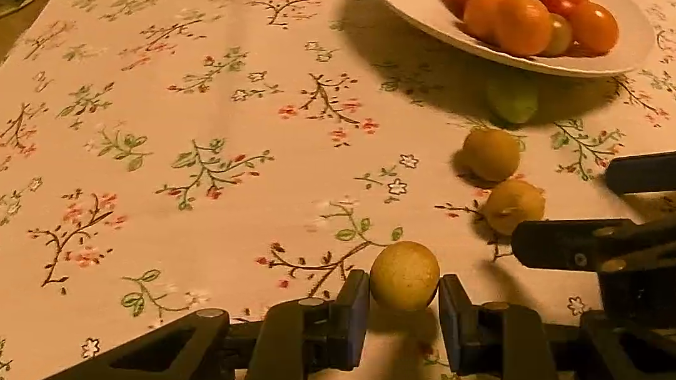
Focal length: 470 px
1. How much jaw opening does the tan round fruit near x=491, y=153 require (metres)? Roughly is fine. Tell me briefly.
Probably around 0.03 metres.
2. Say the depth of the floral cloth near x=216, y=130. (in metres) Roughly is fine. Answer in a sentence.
The camera is 0.23 metres from the floral cloth near x=216, y=130.
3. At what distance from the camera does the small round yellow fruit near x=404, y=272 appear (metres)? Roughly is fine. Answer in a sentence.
It's about 0.15 metres away.
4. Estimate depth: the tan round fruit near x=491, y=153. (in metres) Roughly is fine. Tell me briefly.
Somewhere near 0.22 metres.
